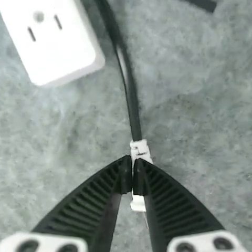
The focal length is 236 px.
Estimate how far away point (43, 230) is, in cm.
7.8
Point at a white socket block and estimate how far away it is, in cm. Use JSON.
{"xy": [53, 37], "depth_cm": 9.6}
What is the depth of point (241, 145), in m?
0.13
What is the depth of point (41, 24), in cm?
9.6
